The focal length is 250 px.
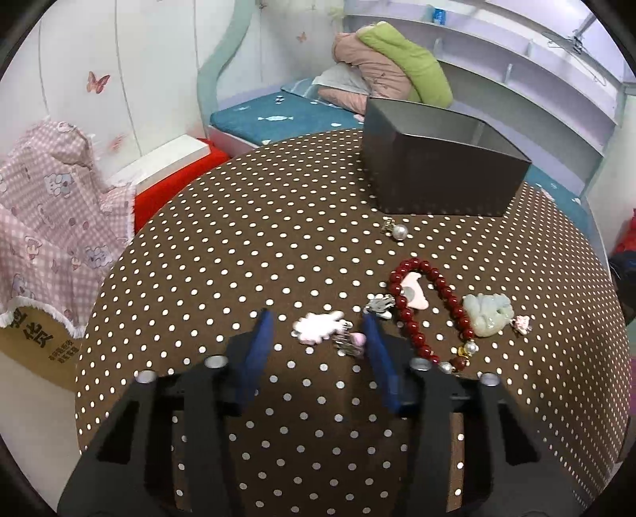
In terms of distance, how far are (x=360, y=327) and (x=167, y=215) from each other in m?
0.179

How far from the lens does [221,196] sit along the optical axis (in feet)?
0.639

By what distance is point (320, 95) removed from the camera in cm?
114.7

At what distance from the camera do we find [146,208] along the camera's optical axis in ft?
2.635

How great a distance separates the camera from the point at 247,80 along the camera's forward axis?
109.0 cm

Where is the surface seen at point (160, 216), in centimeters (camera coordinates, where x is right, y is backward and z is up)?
(-13.8, -18.0, 3.5)

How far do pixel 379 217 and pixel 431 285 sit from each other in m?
0.066

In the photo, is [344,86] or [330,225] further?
[344,86]

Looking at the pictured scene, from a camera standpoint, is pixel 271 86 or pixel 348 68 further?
pixel 271 86

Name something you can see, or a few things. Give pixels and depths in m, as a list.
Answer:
- white-and-pink flower charm [318, 327]: 0.123 m
- polka-dot counter [239, 239]: 0.164 m

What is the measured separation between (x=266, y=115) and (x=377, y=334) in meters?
1.203

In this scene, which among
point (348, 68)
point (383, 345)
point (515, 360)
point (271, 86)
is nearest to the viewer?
point (383, 345)

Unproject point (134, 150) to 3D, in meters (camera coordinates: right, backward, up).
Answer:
(-0.917, -0.874, 0.526)

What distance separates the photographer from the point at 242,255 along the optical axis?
15.5 cm

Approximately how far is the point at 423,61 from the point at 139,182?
1.437m

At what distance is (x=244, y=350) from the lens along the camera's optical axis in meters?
0.081

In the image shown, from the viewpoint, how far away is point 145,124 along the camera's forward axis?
0.839 m

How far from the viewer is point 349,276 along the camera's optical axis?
14.7cm
